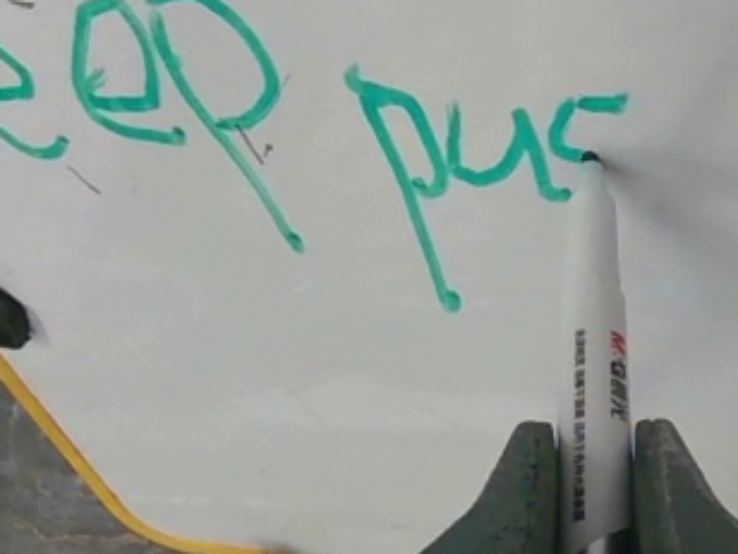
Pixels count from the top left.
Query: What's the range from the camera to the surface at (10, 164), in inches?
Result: Around 9.4 in.
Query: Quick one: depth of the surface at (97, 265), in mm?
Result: Estimated at 251 mm.
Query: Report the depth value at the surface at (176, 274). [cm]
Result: Approximately 24.2 cm.
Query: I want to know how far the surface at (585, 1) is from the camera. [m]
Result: It's about 0.155 m away.
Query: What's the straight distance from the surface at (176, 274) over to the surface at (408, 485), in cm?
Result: About 7.8 cm apart.
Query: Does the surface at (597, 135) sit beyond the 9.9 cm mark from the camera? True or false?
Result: true
